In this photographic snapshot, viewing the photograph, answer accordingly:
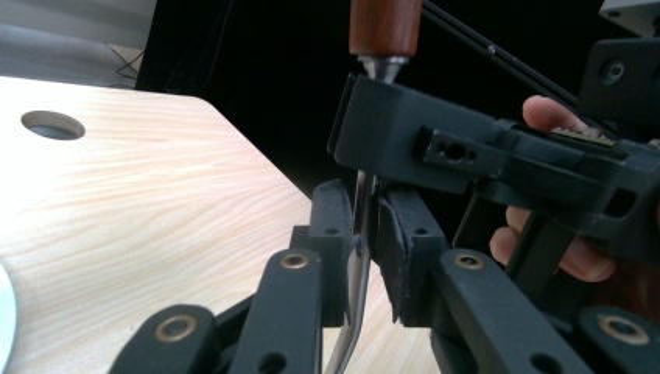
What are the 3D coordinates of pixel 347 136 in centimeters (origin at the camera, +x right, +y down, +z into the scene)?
(0.4, -1.1, 7.4)

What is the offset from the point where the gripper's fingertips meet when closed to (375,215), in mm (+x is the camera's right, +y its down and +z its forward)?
(3, 2, -16)

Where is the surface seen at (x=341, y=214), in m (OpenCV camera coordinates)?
(0.003, 0.007, 0.087)

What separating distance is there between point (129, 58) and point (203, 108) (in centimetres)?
155.3

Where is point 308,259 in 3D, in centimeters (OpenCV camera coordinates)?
(-0.4, 1.5, 7.1)

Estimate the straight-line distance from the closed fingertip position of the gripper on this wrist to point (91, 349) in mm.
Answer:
203

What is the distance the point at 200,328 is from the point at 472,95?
41.21 inches

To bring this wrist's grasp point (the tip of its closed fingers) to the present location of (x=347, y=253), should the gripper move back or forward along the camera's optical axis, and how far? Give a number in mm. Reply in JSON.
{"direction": "back", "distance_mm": 33}

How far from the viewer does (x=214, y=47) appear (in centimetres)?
124.6

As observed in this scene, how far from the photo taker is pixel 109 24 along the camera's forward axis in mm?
1340

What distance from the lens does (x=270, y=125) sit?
1342mm

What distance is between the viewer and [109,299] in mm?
231

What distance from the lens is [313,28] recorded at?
1.19m

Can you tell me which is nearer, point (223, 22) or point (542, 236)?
point (542, 236)

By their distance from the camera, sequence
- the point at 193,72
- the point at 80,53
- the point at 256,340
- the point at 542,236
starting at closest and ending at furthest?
the point at 256,340 → the point at 542,236 → the point at 193,72 → the point at 80,53

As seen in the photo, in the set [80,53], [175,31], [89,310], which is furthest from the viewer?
[80,53]

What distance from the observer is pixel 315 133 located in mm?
1255

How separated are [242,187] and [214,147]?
3.32 inches

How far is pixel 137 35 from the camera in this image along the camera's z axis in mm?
1452

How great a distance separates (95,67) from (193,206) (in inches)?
64.39

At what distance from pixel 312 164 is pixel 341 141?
3.995ft

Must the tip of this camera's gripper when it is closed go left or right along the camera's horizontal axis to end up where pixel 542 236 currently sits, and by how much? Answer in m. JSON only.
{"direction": "right", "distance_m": 0.061}

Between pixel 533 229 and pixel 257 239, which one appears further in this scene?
pixel 257 239

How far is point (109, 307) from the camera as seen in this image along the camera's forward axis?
22.8cm

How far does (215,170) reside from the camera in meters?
0.42
